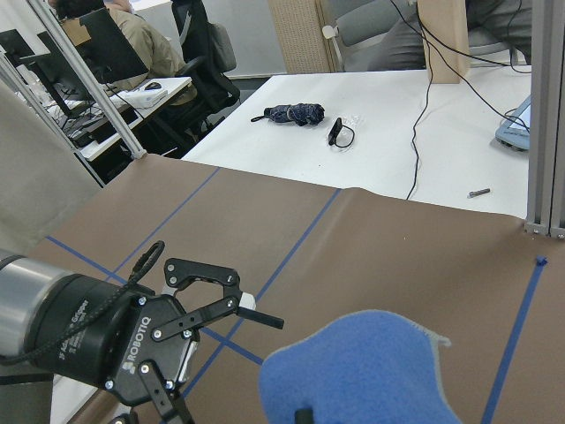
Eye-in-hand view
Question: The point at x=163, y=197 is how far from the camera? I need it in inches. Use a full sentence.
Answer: From the lens, the point at x=163, y=197 is about 44.6 inches away.

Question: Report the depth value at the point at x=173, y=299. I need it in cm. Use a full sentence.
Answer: From the viewpoint of this photo, the point at x=173, y=299 is 33.3 centimetres away.

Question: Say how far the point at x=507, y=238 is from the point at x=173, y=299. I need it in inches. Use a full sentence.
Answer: The point at x=173, y=299 lies at a distance from the point at x=507, y=238 of about 21.5 inches.

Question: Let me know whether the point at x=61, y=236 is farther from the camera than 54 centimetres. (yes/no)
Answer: Yes

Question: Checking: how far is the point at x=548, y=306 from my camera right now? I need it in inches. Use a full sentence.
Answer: The distance from the camera to the point at x=548, y=306 is 21.7 inches.

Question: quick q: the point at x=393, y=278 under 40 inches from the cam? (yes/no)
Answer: Yes

